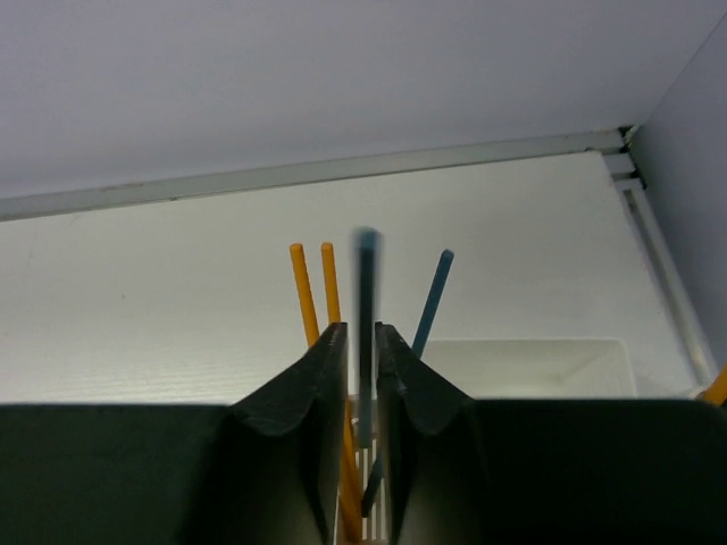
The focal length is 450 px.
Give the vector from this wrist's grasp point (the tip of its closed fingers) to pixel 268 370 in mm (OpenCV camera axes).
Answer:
(-70, 56, 195)

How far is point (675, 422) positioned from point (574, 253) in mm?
372

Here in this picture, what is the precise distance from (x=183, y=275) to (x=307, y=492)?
0.35m

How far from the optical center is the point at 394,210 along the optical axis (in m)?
0.40

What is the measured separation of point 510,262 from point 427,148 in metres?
0.14

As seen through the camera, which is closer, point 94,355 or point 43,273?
point 94,355

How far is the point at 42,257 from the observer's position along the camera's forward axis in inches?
15.54

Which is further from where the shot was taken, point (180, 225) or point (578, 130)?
point (578, 130)

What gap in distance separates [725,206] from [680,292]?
0.08 m

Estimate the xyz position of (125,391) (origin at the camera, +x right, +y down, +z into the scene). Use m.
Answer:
(-0.181, 0.093, 0.343)

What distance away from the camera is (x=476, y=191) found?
1.309 ft

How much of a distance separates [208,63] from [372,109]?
13.6 cm

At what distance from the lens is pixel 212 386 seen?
1.119ft

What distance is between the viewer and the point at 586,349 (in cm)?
25.3

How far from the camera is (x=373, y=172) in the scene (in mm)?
421

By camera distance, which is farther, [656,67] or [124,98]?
[656,67]

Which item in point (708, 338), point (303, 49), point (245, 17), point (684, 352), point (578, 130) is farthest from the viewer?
point (578, 130)

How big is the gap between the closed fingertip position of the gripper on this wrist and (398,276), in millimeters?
223

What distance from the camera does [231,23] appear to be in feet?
0.99

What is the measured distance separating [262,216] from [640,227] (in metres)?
0.34

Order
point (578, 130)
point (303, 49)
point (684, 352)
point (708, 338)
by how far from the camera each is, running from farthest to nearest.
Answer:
1. point (578, 130)
2. point (708, 338)
3. point (684, 352)
4. point (303, 49)

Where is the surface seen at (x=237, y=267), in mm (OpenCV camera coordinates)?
(-103, -3, 381)

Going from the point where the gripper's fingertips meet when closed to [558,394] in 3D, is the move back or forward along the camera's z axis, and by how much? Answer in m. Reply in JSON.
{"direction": "forward", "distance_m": 0.169}

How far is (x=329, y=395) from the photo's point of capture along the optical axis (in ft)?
0.30

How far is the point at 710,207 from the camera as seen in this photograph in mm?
365

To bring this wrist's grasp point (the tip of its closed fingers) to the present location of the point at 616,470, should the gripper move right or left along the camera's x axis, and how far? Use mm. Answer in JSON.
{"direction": "right", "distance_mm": 18}

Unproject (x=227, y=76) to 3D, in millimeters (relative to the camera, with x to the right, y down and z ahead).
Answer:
(-101, -149, 341)
